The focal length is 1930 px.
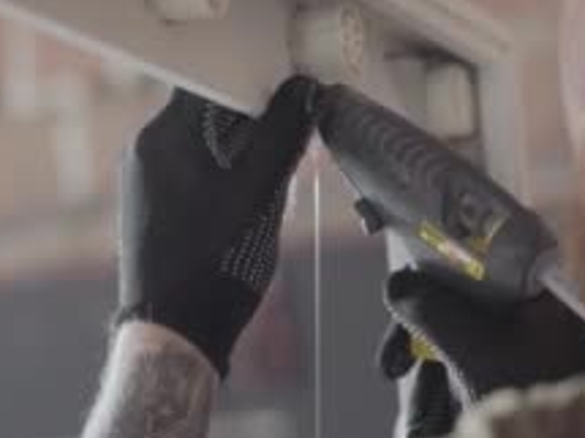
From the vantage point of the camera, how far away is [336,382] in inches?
68.4

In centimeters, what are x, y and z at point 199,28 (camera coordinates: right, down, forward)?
(-4, -9, 88)

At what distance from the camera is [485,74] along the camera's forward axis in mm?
1156

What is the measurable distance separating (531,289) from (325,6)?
0.18 metres

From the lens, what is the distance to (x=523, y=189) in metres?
1.18

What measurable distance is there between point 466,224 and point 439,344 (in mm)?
77

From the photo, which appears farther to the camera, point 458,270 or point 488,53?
point 488,53

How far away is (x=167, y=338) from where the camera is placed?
94 centimetres

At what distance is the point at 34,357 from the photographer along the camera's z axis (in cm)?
201

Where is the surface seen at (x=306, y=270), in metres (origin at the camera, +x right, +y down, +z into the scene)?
(0.01, 0.05, 1.90)

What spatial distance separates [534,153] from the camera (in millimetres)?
1967

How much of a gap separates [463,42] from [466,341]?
22 cm

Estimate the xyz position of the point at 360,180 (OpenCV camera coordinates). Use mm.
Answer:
(33, -19, 935)

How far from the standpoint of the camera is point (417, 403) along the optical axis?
106 centimetres

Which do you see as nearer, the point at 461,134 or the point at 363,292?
the point at 461,134

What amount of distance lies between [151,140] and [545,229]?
0.20 m

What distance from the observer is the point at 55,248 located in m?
2.18

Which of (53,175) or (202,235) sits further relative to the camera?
(53,175)

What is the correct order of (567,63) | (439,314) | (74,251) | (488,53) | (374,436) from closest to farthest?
1. (567,63)
2. (439,314)
3. (488,53)
4. (374,436)
5. (74,251)

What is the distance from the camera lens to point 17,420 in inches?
79.0

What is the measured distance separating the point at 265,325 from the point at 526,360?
38.0 inches

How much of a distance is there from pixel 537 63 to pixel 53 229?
59 centimetres

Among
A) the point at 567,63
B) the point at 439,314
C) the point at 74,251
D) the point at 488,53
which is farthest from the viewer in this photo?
the point at 74,251
